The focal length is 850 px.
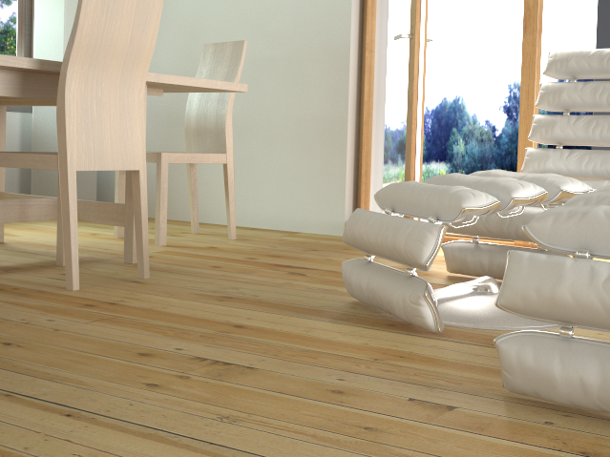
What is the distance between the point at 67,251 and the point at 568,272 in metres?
1.79

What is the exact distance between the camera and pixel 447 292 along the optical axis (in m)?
2.54

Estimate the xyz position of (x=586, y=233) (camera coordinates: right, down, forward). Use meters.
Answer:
(0.56, 0.01, 1.66)

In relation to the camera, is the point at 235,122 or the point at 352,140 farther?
the point at 235,122

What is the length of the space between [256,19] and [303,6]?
0.33 metres

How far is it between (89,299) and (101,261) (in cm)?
81

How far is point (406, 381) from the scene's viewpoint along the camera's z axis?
6.01ft

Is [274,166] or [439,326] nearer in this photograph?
[439,326]

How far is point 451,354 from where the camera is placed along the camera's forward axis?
81.4 inches

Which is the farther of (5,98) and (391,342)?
(5,98)

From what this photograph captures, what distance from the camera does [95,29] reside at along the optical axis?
2.81 meters

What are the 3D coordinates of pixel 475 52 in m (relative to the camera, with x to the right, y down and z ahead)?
(5.18, -5.33, 25.13)

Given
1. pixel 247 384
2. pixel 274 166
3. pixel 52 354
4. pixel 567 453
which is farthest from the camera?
pixel 274 166

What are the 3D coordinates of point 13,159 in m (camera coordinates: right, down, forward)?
(-0.98, -0.23, 2.93)

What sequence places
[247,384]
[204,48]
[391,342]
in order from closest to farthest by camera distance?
[247,384] → [391,342] → [204,48]

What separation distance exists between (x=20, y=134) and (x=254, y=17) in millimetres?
1733

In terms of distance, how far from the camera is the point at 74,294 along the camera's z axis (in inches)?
109

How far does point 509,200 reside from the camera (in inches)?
90.5

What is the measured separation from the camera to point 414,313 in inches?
88.8

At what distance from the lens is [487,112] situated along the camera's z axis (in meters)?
25.8

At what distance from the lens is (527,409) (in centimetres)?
164

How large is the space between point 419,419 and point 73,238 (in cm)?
161

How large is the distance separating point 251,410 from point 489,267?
5.61 feet
